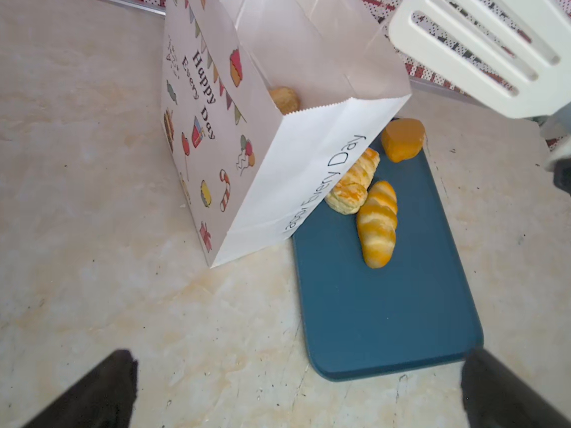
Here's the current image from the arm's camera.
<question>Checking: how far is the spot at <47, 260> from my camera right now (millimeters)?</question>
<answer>372 millimeters</answer>
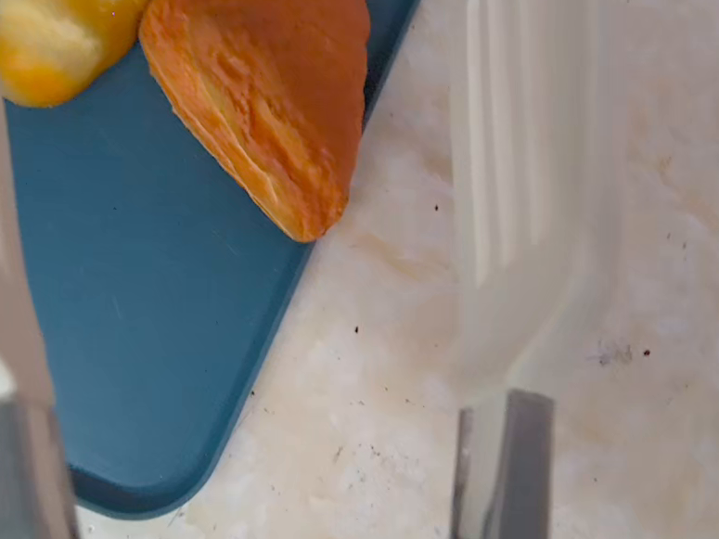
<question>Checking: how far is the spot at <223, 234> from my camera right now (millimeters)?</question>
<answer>272 millimeters</answer>
